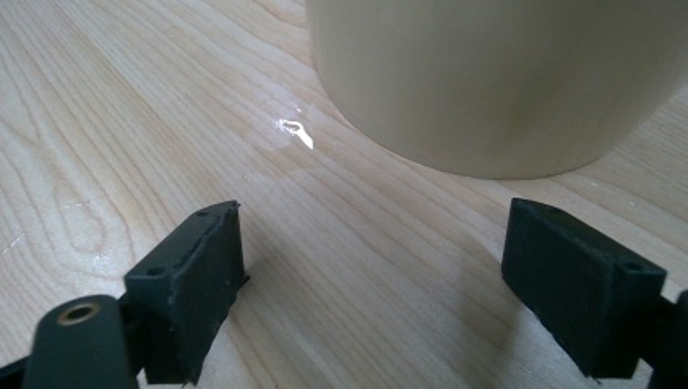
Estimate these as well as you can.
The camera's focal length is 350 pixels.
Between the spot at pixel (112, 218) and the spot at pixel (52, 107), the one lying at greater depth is the spot at pixel (52, 107).
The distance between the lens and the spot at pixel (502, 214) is 113 mm.
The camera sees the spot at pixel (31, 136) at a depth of 127 mm.
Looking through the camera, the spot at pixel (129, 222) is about 111 mm away.
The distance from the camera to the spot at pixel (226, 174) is 120 mm.
